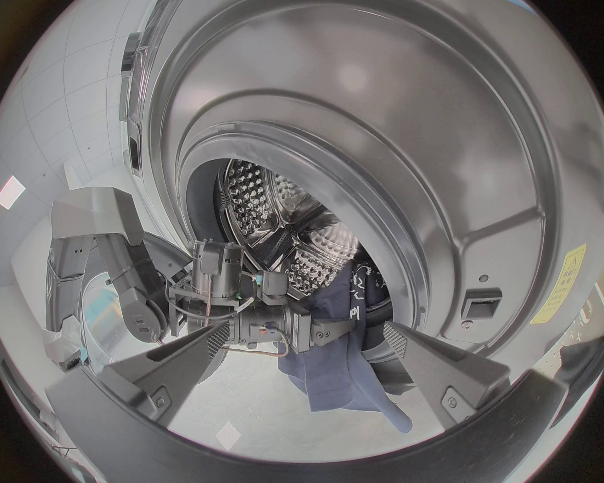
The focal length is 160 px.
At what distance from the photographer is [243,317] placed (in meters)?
0.147

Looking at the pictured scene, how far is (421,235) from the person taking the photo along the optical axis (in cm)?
6.0

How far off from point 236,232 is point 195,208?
0.428ft

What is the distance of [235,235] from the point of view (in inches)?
12.79

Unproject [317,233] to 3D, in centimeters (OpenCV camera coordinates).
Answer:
(4.4, -2.3, 49.1)

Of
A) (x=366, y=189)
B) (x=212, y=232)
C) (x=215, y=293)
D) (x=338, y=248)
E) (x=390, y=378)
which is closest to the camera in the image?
(x=366, y=189)

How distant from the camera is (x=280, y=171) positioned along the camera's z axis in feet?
0.247

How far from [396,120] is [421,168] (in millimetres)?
19

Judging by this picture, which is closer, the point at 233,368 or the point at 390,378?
the point at 390,378

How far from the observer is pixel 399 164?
5.1 centimetres

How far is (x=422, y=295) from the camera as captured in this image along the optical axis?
74mm

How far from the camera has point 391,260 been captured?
0.072 metres

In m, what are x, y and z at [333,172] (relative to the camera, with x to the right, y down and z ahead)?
(0.013, -0.029, 0.064)

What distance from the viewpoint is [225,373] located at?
0.574 meters

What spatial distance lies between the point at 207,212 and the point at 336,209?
0.227 m

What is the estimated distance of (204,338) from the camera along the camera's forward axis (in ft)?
0.219

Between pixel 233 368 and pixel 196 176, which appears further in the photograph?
pixel 233 368

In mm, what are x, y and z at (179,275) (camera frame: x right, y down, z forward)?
(-233, 66, 264)

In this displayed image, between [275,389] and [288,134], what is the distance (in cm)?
69.6

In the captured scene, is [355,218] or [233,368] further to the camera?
[233,368]

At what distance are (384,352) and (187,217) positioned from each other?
28.7 centimetres

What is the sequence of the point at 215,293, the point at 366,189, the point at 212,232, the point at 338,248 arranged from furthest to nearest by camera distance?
the point at 338,248
the point at 212,232
the point at 215,293
the point at 366,189

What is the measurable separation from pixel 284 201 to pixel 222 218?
0.787 feet
